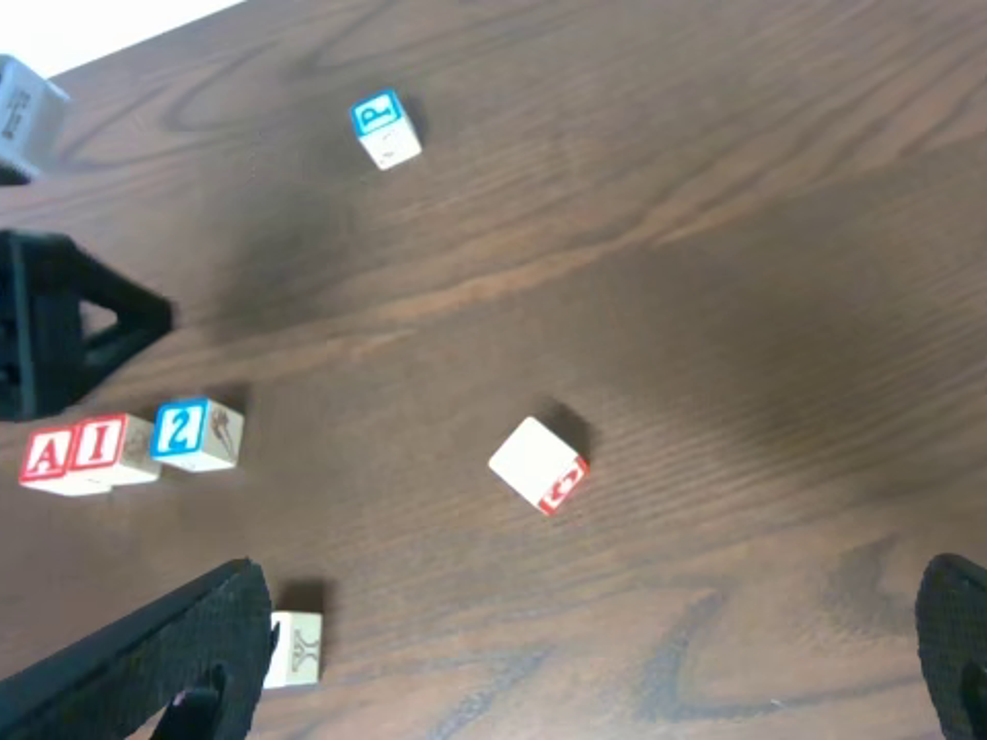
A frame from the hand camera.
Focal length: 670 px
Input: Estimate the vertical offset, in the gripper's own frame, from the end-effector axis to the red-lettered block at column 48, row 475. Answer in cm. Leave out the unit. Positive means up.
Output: -12.3
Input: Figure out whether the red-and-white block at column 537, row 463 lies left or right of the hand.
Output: left
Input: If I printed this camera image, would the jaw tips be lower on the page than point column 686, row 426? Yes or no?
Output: yes
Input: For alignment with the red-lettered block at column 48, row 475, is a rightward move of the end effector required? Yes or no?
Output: no
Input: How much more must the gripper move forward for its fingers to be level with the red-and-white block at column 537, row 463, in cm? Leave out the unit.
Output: 18.3
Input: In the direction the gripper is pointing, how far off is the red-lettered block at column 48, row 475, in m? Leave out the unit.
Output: 0.215
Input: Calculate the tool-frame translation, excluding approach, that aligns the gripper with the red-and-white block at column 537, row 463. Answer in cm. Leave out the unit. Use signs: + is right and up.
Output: [-2.2, -9.3]
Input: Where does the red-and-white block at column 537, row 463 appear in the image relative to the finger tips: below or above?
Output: above
